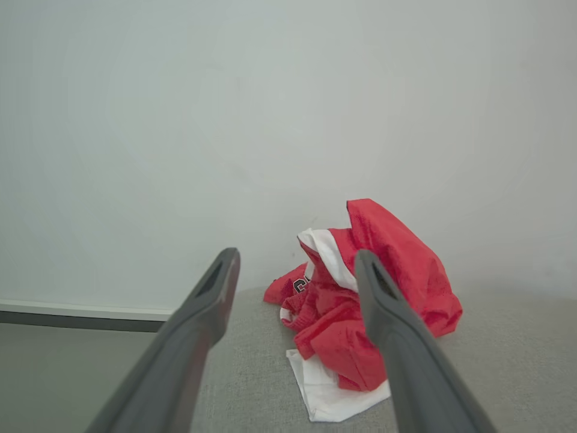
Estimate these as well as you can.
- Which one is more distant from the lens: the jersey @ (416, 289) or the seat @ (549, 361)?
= seat
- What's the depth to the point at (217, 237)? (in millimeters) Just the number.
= 649
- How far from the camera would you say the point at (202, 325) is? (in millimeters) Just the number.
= 81
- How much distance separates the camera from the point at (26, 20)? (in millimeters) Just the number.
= 479
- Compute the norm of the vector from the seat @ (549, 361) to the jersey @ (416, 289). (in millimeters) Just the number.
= 223
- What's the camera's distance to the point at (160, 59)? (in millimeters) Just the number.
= 514
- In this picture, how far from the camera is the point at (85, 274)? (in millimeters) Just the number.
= 666
